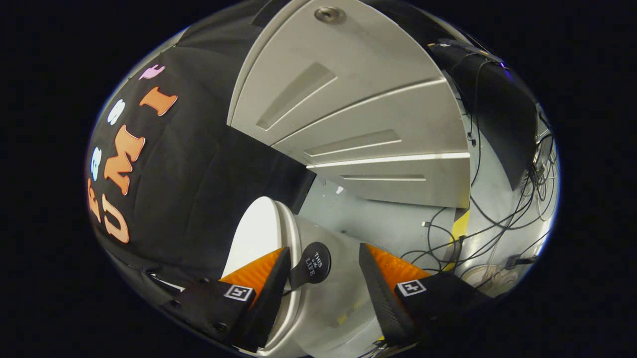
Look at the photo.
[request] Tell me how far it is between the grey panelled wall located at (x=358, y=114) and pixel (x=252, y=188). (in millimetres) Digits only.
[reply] 863
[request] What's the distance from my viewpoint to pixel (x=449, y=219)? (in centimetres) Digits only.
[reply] 28.2
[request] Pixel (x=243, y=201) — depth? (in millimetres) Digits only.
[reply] 868
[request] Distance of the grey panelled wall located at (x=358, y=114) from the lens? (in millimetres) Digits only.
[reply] 162
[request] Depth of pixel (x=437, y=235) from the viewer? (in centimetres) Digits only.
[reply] 28.6
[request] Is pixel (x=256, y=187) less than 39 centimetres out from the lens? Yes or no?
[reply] no
